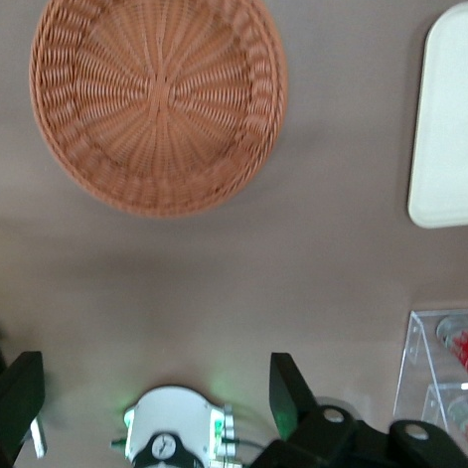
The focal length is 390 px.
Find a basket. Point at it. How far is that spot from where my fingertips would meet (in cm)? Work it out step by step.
Where the fingertips would meet: pixel (159, 358), depth: about 16.3 cm
Basket: pixel (160, 85), depth: about 47.2 cm
Forward = object depth - fingertip depth = 47.2 - 16.3 = 30.9 cm
Right of the fingertips: about -2.2 cm
Down from the fingertips: about -23.5 cm
Distance = sqrt(forward^2 + right^2 + down^2) = sqrt(30.9^2 + (-2.2)^2 + (-23.5)^2) = 38.9 cm
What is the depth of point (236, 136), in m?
0.484
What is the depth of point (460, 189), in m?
0.510
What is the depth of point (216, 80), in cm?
46.3
